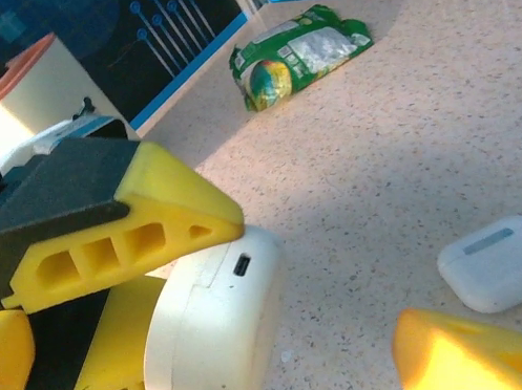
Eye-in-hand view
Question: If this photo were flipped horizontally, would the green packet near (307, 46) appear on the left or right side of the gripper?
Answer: left

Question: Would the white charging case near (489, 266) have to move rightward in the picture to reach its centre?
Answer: no

